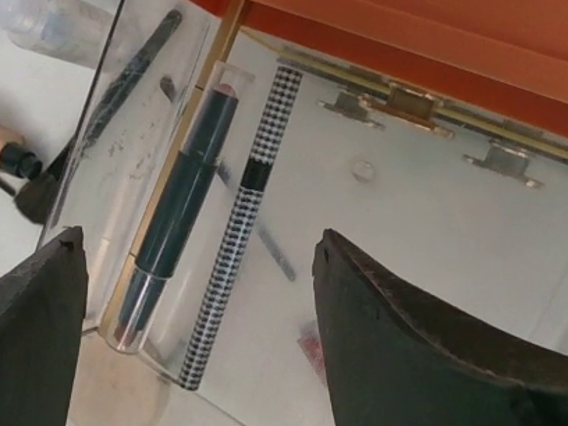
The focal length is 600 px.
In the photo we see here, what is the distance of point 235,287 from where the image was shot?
0.395 m

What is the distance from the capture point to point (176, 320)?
40.1 centimetres

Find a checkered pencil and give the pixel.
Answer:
[244, 213]

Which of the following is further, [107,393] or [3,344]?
[107,393]

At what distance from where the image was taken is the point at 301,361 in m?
0.385

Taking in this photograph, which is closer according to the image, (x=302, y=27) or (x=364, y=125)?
(x=302, y=27)

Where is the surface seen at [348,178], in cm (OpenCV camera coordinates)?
(3.8, -2.1, 37.1)

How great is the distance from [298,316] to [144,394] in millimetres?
121

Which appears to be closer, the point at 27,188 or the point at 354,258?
the point at 354,258

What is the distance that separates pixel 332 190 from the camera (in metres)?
0.374

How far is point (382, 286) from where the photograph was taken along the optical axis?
0.108 meters

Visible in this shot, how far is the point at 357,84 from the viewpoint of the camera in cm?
29.5

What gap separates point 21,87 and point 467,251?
34.3cm

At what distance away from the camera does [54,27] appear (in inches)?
13.10

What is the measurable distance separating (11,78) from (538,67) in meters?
0.421

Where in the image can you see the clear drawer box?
[447,185]

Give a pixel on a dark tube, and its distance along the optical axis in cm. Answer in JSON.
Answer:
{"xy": [183, 203], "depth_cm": 22.5}

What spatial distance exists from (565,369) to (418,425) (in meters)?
0.020

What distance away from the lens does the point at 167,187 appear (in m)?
0.227

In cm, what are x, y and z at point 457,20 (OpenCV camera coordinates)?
(4.0, -4.5, 14.3)
